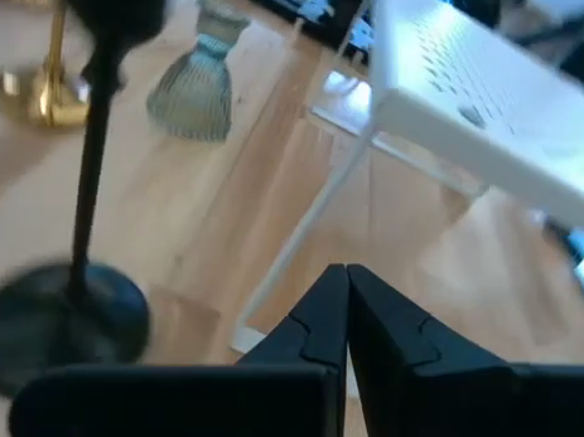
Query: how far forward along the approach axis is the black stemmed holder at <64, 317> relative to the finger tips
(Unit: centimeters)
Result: Approximately 5 cm.
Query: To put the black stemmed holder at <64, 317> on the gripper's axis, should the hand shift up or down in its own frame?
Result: Shift down.
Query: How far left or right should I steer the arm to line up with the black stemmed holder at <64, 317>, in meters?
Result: Approximately 0.12 m to the left.
